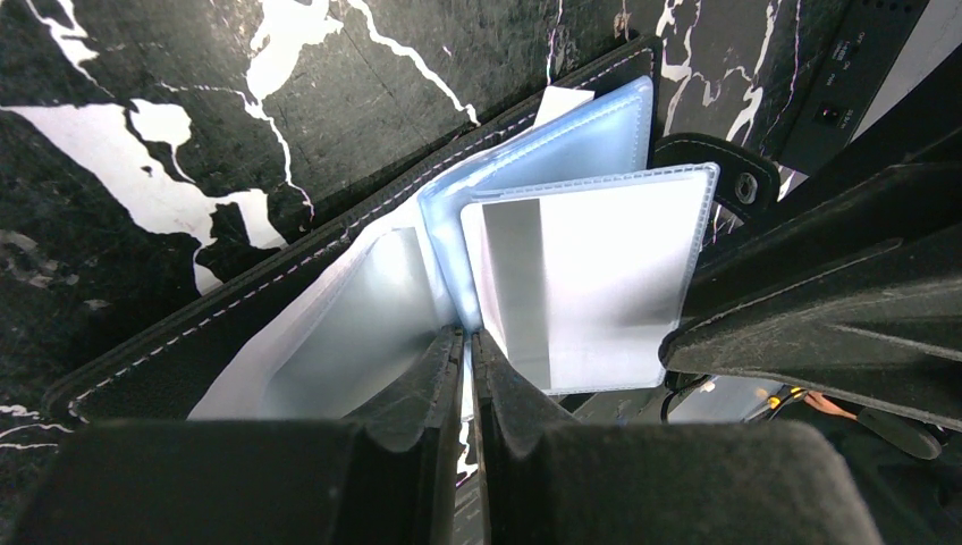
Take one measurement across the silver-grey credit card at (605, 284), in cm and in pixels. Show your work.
Actual span ~ 5.5 cm
Edge pixels: (480, 301), (691, 273)
Span in pixels = sqrt((691 - 480)**2 + (301 - 273)**2) = 213 px
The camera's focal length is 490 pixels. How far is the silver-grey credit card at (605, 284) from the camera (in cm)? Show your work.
Depth = focal length * actual span / span in pixels = 490 * 5.5 / 213 = 12.7 cm
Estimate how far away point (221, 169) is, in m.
0.084
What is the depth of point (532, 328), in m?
0.145
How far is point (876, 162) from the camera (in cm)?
11.1
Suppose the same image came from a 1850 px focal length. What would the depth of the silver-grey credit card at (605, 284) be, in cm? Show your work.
Depth = focal length * actual span / span in pixels = 1850 * 5.5 / 213 = 47.8 cm
